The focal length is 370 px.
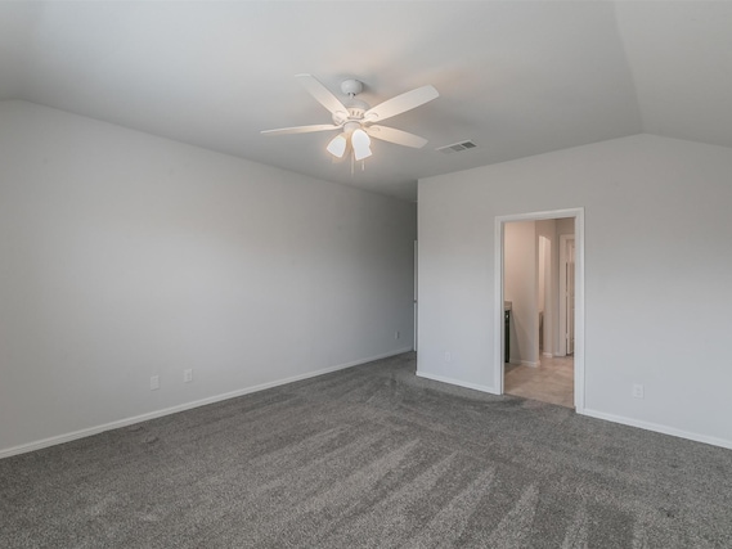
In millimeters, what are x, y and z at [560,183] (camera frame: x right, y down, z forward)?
(1986, -937, 3828)

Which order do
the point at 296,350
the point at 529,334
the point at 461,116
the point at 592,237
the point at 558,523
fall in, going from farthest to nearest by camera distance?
the point at 529,334
the point at 296,350
the point at 592,237
the point at 461,116
the point at 558,523

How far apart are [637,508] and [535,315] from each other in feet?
11.6

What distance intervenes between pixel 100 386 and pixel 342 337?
2.95 metres

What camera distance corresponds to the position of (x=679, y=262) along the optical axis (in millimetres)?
3200

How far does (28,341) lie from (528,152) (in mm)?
4753

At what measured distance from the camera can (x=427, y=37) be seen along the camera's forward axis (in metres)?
1.97

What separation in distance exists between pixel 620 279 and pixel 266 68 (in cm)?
348

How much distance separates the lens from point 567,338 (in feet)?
20.6

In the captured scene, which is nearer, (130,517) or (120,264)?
(130,517)

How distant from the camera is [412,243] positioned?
665cm

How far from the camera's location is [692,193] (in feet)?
10.3

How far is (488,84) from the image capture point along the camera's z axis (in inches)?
96.6

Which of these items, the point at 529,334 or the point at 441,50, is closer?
the point at 441,50

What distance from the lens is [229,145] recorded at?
12.1ft

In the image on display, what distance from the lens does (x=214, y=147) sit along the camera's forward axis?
3751 millimetres

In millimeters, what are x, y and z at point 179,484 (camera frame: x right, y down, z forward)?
(-1229, 1378, 2385)

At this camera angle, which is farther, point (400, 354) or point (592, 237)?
point (400, 354)

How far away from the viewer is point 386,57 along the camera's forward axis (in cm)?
214

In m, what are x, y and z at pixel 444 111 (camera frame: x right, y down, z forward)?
(0.60, -1.26, 2.85)

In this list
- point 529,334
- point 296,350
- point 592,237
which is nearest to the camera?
point 592,237

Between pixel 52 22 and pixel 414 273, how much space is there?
557 cm

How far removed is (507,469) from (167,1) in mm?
3395
